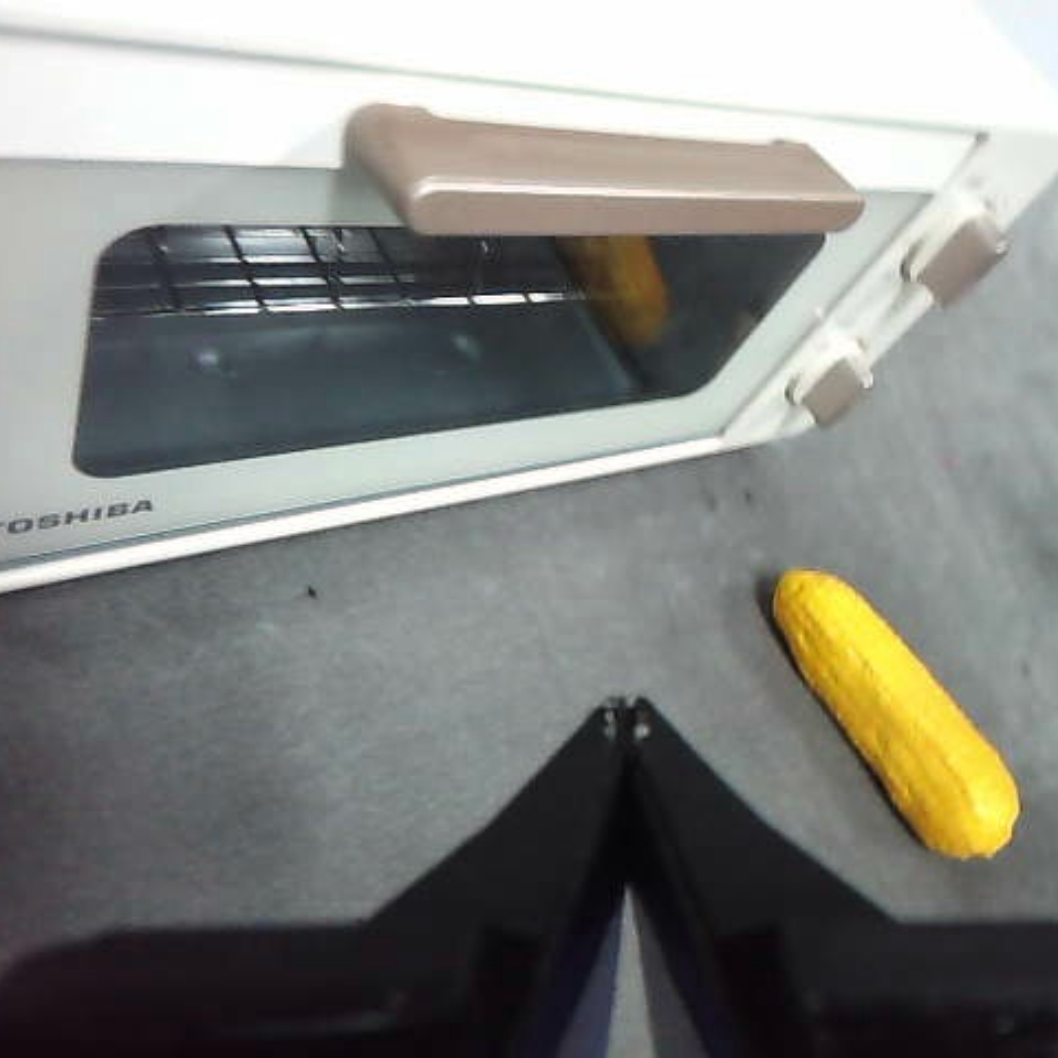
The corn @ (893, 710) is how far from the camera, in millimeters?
It's roughly 402 millimeters from the lens.
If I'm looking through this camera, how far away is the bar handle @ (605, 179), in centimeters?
The bar handle @ (605, 179) sits about 21.3 centimeters away.
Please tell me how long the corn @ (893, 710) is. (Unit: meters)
About 0.137 meters.
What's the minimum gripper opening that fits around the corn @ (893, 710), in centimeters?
About 4.4 centimeters, judging by the image.
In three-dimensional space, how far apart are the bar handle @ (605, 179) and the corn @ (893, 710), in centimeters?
Looks like 26.5 centimeters.
